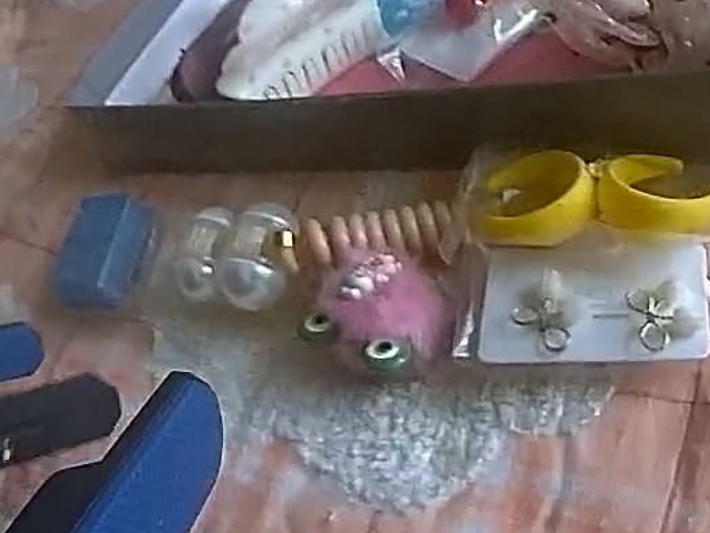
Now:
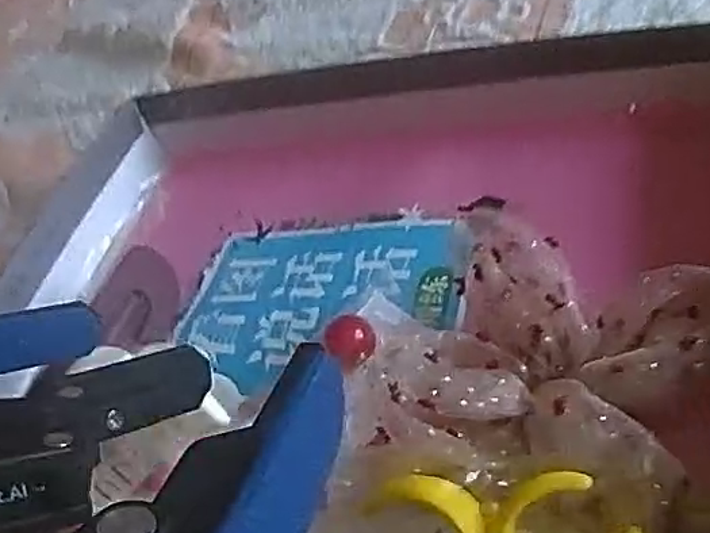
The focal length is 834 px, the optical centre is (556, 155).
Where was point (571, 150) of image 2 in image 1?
out of view
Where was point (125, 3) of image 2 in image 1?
out of view
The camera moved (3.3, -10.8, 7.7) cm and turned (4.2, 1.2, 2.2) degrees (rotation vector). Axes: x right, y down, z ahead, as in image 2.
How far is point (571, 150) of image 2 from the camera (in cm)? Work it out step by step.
Match in image 1: out of view, so can't triangulate
Depth by eye ≈ 33.5 cm
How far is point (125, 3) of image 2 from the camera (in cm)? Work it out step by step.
Match in image 1: out of view, so can't triangulate
Depth by eye ≈ 58.1 cm
